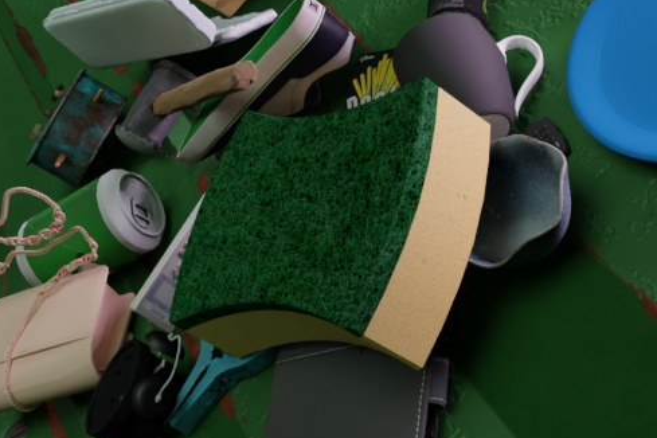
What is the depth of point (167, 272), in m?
1.12
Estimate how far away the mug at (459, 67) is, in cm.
100.4
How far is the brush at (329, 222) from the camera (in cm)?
95.3
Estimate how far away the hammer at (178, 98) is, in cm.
118.2
